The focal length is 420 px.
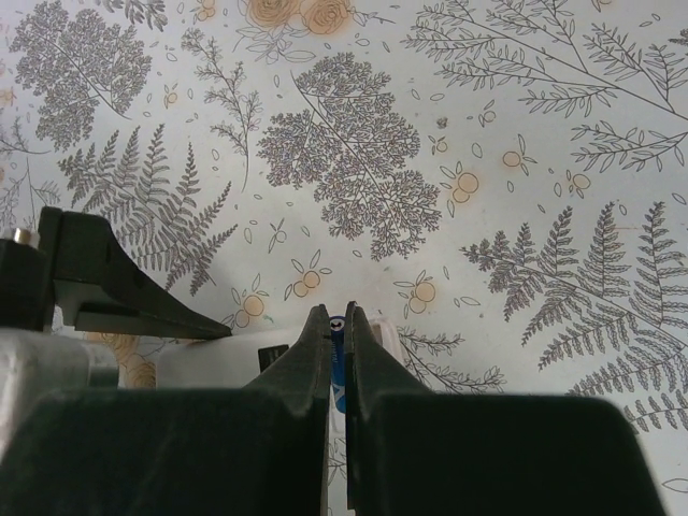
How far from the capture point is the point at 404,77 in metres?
0.236

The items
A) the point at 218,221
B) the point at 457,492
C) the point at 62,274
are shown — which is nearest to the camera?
the point at 457,492

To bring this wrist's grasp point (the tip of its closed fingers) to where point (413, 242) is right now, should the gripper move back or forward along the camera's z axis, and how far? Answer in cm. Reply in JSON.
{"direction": "forward", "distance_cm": 6.8}

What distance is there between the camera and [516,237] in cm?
20.3

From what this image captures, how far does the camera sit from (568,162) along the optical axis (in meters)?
0.203

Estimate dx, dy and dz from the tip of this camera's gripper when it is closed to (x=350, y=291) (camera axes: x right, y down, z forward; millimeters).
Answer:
(5, -4, 72)

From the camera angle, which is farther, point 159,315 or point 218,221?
point 218,221

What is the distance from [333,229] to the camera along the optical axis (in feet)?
0.757

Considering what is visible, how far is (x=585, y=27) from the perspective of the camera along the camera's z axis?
0.213 metres

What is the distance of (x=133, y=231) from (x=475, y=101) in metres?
0.220

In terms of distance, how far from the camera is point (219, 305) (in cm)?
24.1

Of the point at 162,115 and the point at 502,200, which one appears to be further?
the point at 162,115

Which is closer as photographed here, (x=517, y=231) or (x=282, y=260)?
(x=517, y=231)

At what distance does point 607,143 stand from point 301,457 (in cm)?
21.4

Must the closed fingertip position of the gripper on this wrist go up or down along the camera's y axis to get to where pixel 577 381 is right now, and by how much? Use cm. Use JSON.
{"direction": "down", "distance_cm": 3.3}

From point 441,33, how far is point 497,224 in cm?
11.5

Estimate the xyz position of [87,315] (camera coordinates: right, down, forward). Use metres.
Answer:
(-0.096, 0.020, 0.156)

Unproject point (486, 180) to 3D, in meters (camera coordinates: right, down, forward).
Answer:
(0.072, -0.042, 0.213)

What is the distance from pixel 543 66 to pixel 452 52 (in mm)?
48

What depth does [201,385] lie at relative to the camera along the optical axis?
0.215 metres

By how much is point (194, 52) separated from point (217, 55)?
0.065ft

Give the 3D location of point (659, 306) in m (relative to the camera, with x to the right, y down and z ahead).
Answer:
(0.137, 0.019, 0.181)

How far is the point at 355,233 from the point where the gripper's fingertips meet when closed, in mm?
85

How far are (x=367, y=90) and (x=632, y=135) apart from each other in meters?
0.136

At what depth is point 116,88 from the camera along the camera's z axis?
298mm

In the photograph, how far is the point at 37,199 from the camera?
29.9 centimetres

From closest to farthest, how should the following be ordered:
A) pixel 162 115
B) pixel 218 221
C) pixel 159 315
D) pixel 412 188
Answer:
pixel 159 315, pixel 412 188, pixel 218 221, pixel 162 115
